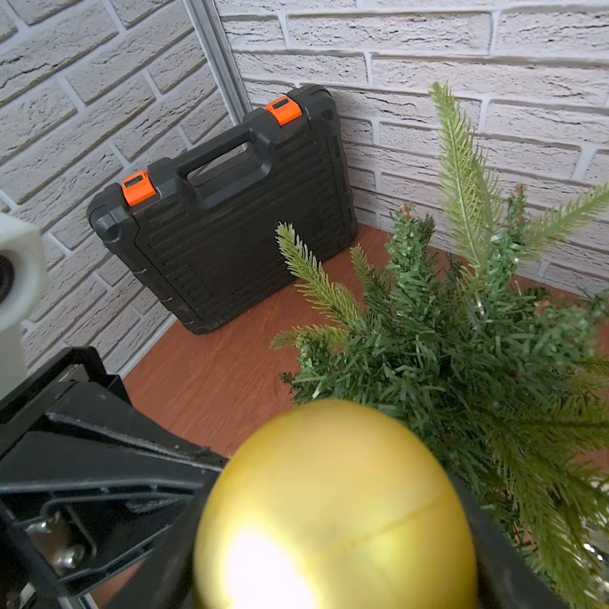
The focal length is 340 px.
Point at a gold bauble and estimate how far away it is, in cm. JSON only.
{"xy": [335, 523], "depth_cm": 6.5}
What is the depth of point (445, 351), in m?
0.165
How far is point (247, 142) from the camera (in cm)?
49.1
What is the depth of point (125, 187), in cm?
45.8
